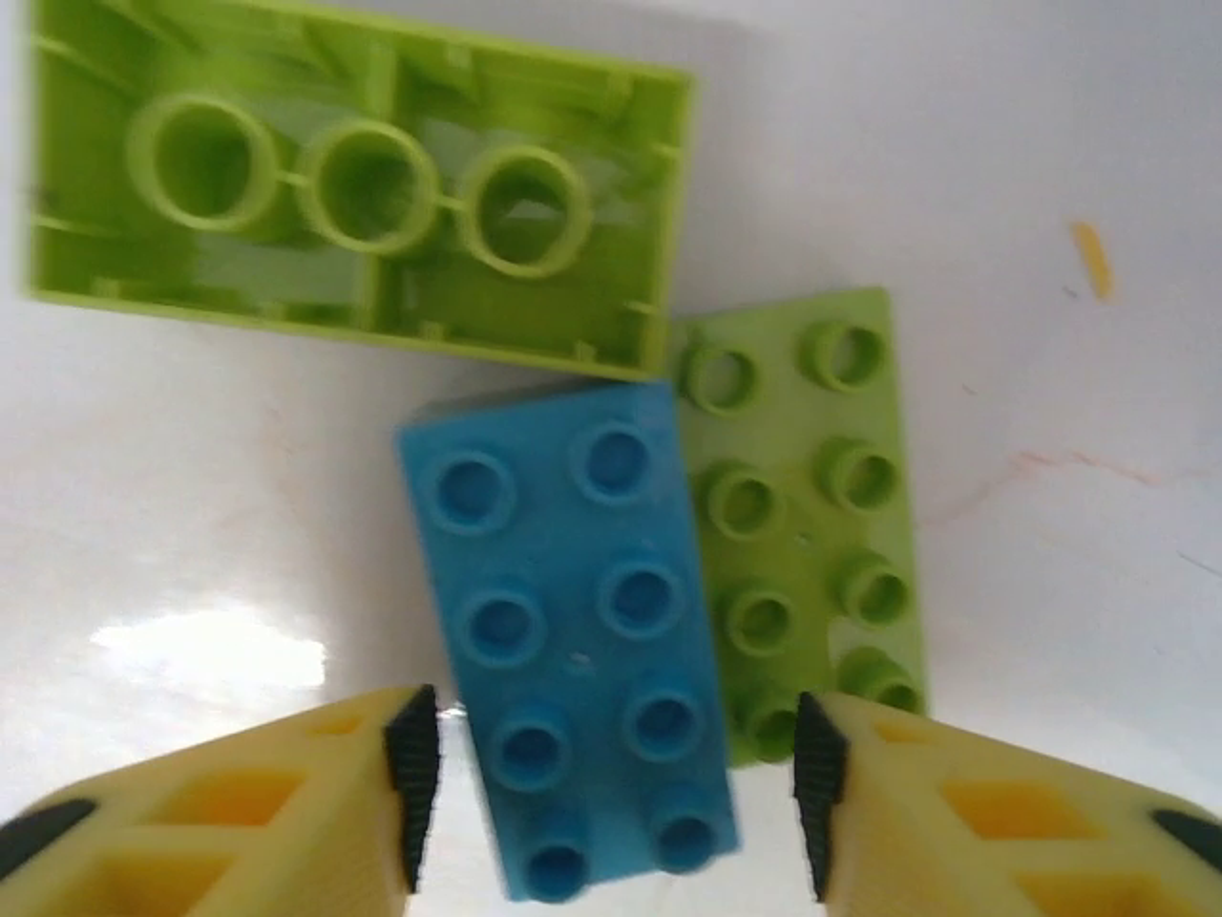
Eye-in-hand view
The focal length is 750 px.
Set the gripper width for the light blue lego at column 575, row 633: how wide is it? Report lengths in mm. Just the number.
30

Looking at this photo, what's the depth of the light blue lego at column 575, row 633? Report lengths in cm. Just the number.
8.7

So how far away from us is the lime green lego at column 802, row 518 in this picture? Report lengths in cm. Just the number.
9.9

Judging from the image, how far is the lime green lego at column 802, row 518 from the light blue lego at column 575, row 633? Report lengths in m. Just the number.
0.034

